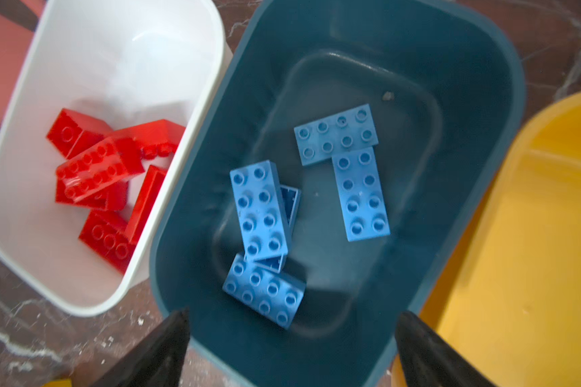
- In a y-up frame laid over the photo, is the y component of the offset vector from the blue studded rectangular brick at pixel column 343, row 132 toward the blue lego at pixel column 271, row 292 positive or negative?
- negative
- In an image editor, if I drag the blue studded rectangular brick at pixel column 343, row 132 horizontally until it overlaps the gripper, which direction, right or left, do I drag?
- left
